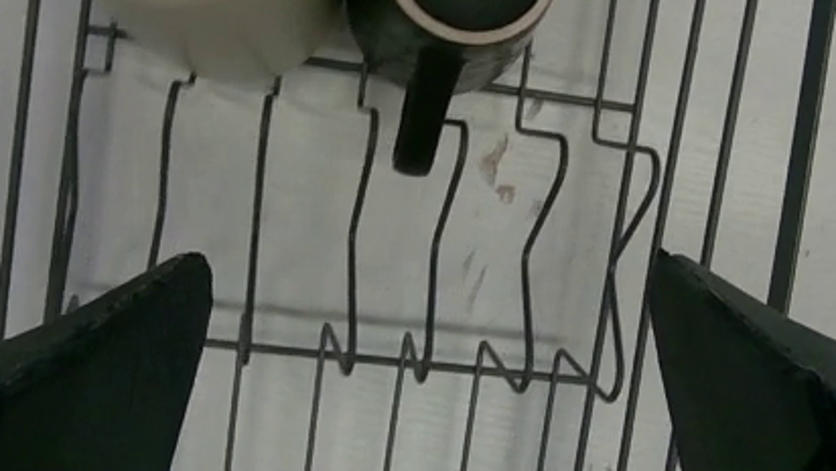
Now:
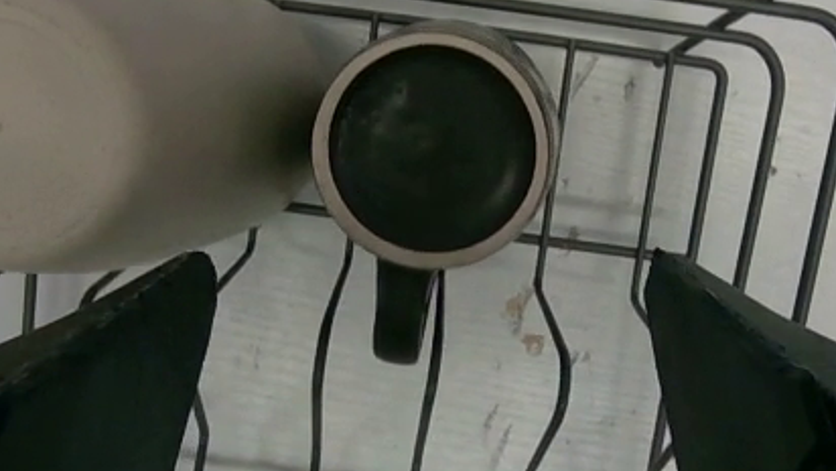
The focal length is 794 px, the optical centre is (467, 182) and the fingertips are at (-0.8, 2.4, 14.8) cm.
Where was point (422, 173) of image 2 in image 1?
out of view
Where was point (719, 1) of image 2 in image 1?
out of view
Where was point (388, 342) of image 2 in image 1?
[407, 154]
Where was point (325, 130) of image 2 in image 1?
out of view
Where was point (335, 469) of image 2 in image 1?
[336, 305]
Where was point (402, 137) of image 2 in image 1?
out of view
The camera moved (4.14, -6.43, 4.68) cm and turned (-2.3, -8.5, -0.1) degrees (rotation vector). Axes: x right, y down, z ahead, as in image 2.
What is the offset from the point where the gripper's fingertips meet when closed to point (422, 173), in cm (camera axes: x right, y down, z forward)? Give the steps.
Match in image 1: out of view, so can't triangulate
Depth ~ 16.4 cm
Right of the camera = (x - centre x) * depth / focal length = (422 - 467) * 16.4 / 794 = -0.9 cm
Down from the camera = (y - centre y) * depth / focal length = (173 - 182) * 16.4 / 794 = -0.2 cm
From the fingertips = (right, down, depth) - fingertips = (-0.9, -0.2, 16.4) - (-0.8, 2.4, 14.8) = (-0.1, -2.6, 1.6) cm
Between the fingers? no
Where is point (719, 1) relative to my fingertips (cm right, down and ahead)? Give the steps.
Match in image 1: out of view, so can't triangulate
Depth ~ 18.0 cm
Right of the camera = (x - centre x) * depth / focal length = (719 - 467) * 18.0 / 794 = 5.7 cm
Down from the camera = (y - centre y) * depth / focal length = (1 - 182) * 18.0 / 794 = -4.1 cm
From the fingertips = (right, down, depth) - fingertips = (5.7, -4.1, 18.0) - (-0.8, 2.4, 14.8) = (6.5, -6.5, 3.2) cm
Between the fingers? no
